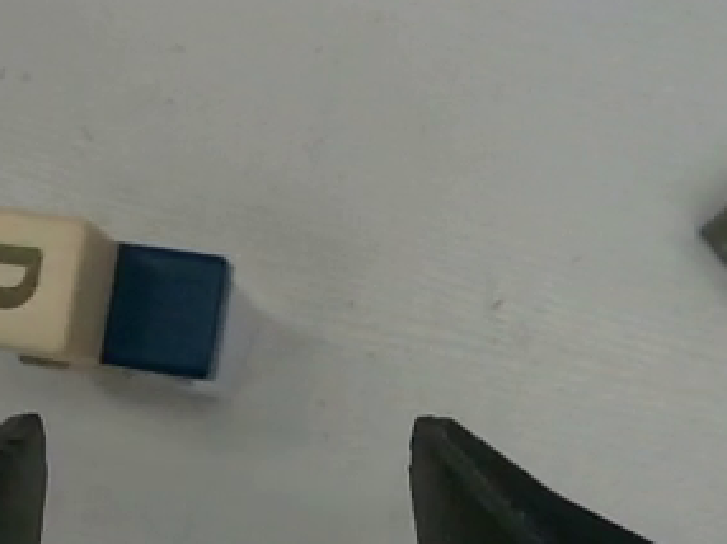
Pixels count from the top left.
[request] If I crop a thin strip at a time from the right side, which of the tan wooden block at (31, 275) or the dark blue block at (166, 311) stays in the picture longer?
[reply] the tan wooden block
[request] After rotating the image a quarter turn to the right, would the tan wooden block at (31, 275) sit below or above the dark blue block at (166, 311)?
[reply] above
